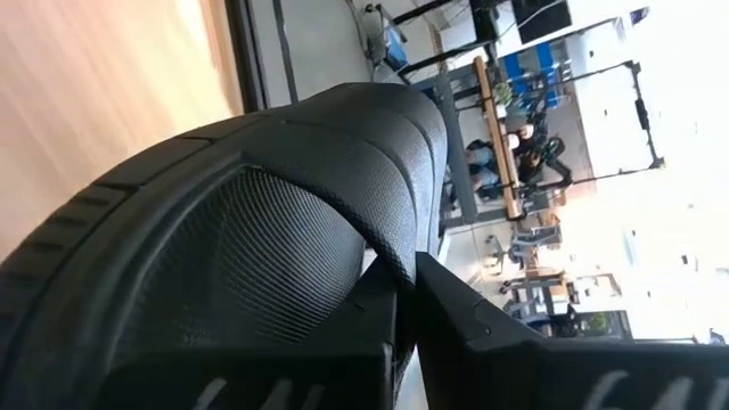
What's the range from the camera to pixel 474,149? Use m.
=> 3.281 metres
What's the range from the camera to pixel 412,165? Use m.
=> 0.110 metres
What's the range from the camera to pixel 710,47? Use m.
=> 4.160 metres
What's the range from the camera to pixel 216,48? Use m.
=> 0.350 metres
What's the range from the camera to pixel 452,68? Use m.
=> 3.342 metres
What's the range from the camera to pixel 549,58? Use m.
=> 4.889 metres
